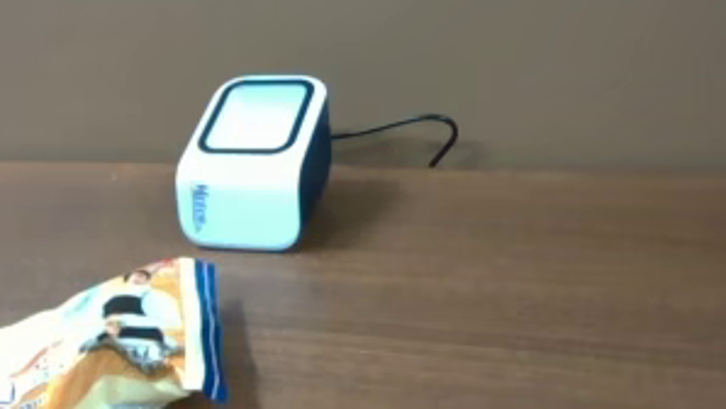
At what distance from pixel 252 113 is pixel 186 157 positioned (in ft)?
0.190

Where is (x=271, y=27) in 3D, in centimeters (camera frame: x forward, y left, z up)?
(63.1, 7.3, 14.2)

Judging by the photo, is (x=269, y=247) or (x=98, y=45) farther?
(x=98, y=45)

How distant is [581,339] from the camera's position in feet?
1.385

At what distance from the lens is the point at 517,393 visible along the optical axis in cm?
38.8

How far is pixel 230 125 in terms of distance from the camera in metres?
0.556

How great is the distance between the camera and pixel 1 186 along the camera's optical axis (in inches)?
27.02

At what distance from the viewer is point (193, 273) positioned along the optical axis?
44.0cm

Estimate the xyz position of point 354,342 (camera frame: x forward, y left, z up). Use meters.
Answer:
(0.437, 0.005, -0.075)

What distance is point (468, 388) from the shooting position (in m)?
0.395

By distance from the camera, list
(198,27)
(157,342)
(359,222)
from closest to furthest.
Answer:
(157,342) → (359,222) → (198,27)

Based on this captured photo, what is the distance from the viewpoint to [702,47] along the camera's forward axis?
0.559 metres

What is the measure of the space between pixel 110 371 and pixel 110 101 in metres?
0.393

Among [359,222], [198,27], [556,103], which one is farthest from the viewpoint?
[198,27]

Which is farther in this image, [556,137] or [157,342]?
[556,137]

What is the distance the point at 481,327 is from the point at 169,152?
37.7 centimetres

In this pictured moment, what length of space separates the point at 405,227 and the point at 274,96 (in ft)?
0.446

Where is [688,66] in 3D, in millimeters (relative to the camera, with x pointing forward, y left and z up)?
(568, -234, 99)

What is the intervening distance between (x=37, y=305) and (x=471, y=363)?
27.9 cm

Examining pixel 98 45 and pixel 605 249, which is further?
pixel 98 45

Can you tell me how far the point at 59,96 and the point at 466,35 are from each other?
37.2 cm

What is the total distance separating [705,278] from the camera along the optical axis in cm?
46.2

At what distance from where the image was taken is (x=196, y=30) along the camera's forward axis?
2.128 feet
